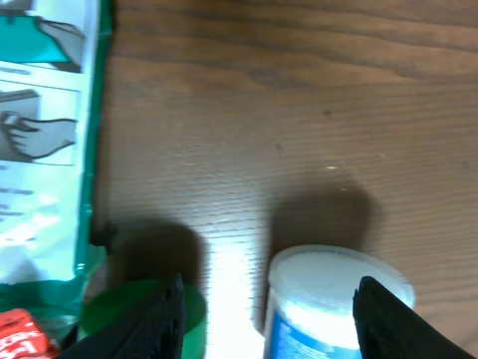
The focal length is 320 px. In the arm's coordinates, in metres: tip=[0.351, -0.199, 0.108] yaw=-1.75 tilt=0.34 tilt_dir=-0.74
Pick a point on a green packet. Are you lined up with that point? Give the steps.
Green packet: pixel (30, 44)
Spot straight below the gripper: (238, 201)
Error right in the image ≈ -0.102 m
Error up in the image ≈ 0.086 m
Image right, in the arm's axes = (cos(yaw), sin(yaw)) = (cos(-1.75), sin(-1.75)) = (-0.178, -0.984)
Image up, in the arm's axes = (-sin(yaw), cos(yaw)) = (0.984, -0.178)
Move = error right × image right + error up × image up = -0.102 × (-0.178, -0.984) + 0.086 × (0.984, -0.178) = (0.103, 0.085) m
New position = tip + move = (0.351, -0.199) + (0.103, 0.085) = (0.454, -0.114) m
Distance to move = √(0.103² + 0.085²) = 0.134 m
Lined up (within 0.02 m)? 0.134 ≥ 0.02, so no
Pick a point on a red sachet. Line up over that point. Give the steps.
Red sachet: pixel (6, 335)
Spot straight below the gripper: (238, 201)
Error right in the image ≈ -0.116 m
Error up in the image ≈ -0.054 m
Image right, in the arm's axes = (cos(yaw), sin(yaw)) = (cos(-1.75), sin(-1.75)) = (-0.178, -0.984)
Image up, in the arm's axes = (-sin(yaw), cos(yaw)) = (0.984, -0.178)
Move = error right × image right + error up × image up = -0.116 × (-0.178, -0.984) + (-0.054) × (0.984, -0.178) = (-0.032, 0.124) m
New position = tip + move = (0.351, -0.199) + (-0.032, 0.124) = (0.319, -0.075) m
Distance to move = √((-0.032)² + 0.124²) = 0.128 m
Lined up before the move (within 0.02 m)? 0.128 ≥ 0.02, so no
